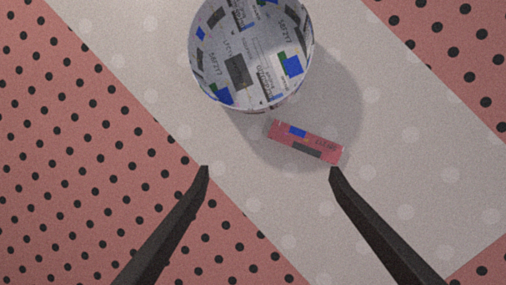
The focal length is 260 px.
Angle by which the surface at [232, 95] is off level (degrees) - 0 degrees
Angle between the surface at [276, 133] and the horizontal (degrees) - 0 degrees
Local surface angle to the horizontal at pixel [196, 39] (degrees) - 89 degrees
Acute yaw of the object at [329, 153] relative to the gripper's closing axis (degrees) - 22 degrees
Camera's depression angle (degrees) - 83 degrees
